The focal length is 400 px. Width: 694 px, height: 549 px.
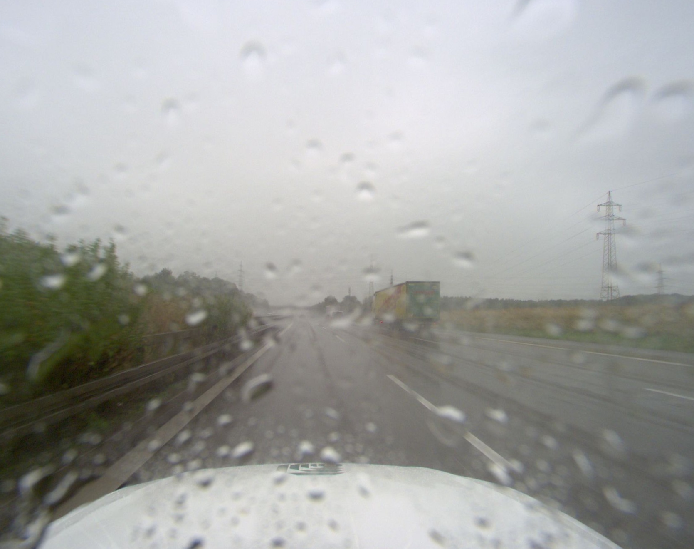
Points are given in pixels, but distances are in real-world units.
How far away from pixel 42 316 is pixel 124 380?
5.86ft

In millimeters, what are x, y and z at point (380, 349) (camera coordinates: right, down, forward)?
(2347, 5531, 30000)

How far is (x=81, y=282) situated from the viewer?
4.03m

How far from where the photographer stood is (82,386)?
12.5ft

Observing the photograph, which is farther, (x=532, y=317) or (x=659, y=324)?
(x=532, y=317)

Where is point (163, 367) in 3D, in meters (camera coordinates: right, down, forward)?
(-3.33, 1.65, 6.85)

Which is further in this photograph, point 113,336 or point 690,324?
point 690,324

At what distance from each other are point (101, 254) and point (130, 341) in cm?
128

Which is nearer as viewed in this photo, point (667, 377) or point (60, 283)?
point (60, 283)

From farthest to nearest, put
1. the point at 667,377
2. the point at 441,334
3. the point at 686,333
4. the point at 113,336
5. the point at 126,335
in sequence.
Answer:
the point at 441,334, the point at 686,333, the point at 667,377, the point at 126,335, the point at 113,336

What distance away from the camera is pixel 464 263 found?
3023cm

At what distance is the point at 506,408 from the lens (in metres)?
6.34

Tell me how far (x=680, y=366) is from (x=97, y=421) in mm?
13515

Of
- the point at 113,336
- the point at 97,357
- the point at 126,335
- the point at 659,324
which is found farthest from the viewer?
the point at 659,324

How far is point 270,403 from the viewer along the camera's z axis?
21.2 ft

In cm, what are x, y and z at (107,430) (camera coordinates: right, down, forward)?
(-278, 177, 425)

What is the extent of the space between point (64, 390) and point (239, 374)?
20.9 ft

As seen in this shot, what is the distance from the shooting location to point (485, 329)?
34.1 m

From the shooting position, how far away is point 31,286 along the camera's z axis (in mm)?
3208

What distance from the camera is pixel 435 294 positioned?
30432 millimetres

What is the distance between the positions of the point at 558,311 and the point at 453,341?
8.40 m

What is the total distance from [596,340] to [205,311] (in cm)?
1940

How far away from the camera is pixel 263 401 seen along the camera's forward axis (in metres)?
6.68
